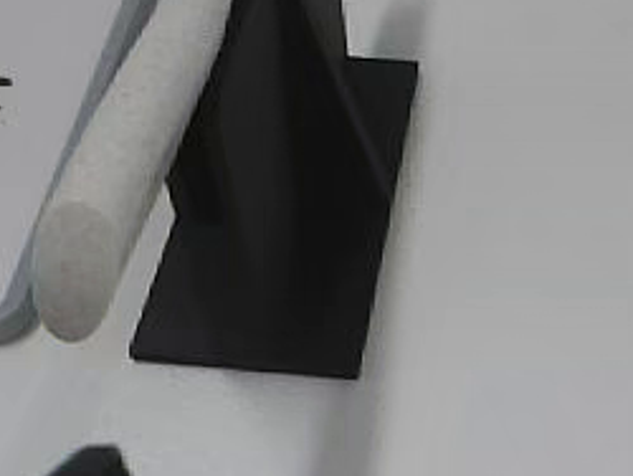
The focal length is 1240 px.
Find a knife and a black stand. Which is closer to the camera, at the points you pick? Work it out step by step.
Knife: at (140, 140), depth ≈ 28.5 cm
Black stand: at (277, 229), depth ≈ 41.2 cm
Depths: 28.5 < 41.2
Closer: knife
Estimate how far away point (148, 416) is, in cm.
40.8
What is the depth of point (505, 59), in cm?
51.3
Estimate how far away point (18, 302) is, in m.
0.43
